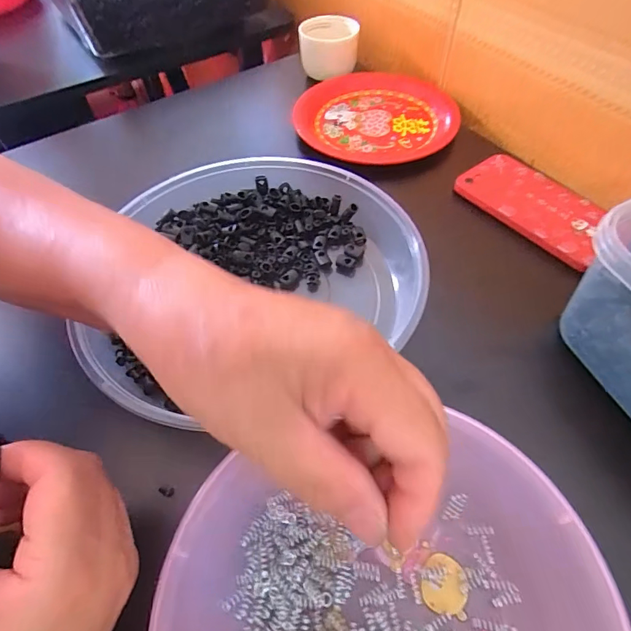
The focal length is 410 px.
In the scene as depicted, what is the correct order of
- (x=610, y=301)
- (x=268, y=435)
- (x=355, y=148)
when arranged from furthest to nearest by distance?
(x=355, y=148) > (x=610, y=301) > (x=268, y=435)

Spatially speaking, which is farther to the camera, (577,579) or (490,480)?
(490,480)

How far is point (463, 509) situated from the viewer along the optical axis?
0.723ft

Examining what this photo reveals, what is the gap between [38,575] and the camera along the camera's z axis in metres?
0.139

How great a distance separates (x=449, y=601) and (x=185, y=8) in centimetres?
67.6

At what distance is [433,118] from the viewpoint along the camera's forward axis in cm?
42.2

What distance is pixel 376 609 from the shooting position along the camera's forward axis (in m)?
0.194

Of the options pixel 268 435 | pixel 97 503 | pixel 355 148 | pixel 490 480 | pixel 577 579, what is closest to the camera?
pixel 268 435

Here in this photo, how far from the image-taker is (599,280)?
0.261 meters

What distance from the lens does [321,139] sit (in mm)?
423

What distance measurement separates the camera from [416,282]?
0.287 m

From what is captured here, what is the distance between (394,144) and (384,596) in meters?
0.375

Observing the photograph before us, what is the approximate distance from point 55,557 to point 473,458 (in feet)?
0.619

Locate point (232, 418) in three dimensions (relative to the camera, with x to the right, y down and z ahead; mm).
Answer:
(-27, 34, 136)

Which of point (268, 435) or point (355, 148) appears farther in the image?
point (355, 148)

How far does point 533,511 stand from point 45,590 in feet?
0.677

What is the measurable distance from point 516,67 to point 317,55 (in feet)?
0.727

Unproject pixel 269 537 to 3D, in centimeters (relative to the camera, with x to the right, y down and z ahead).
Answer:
(-2.4, 11.4, 21.2)

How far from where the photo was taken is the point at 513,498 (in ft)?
0.684

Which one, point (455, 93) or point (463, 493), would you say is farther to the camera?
point (455, 93)

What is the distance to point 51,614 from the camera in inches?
5.38

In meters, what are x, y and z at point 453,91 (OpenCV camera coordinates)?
(0.139, -0.225, 0.416)

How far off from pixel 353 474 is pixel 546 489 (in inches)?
4.64
